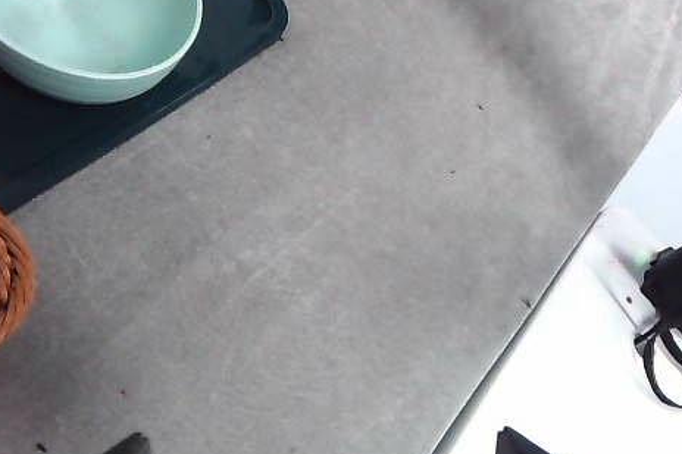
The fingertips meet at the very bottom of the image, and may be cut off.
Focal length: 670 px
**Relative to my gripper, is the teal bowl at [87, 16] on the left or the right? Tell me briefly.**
Pretty sure it's left.

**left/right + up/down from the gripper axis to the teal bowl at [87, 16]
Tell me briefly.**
Go 13.9 cm to the left and 8.3 cm up.

